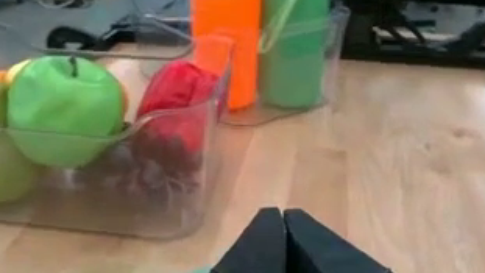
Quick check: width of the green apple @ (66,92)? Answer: Around 7cm.
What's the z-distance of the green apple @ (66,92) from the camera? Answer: Around 32cm.
